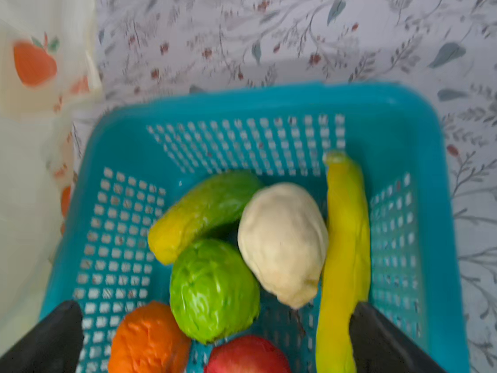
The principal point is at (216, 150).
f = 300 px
Operator: Give the coordinates of the green bumpy ball relative to where the fingertips meet when the gripper is closed, in centimetres, camera axes x right, y down, z forward.
Robot: (0.0, 4.5, 11.8)
